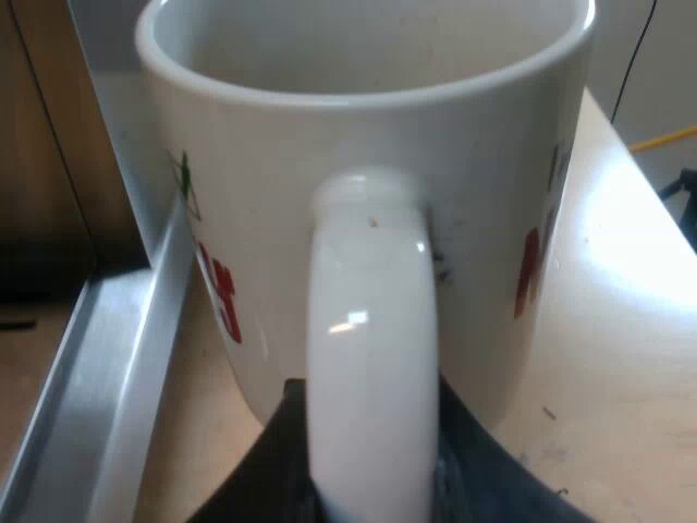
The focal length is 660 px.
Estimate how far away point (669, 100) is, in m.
1.119
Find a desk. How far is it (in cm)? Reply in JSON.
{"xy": [622, 327], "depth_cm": 31.6}
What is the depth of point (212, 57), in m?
0.146
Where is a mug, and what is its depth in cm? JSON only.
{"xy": [370, 163], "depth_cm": 10.4}
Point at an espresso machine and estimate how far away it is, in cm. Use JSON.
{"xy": [108, 360], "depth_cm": 23.3}
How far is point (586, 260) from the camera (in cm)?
35.3
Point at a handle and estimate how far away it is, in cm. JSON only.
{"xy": [370, 349], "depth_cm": 8.4}
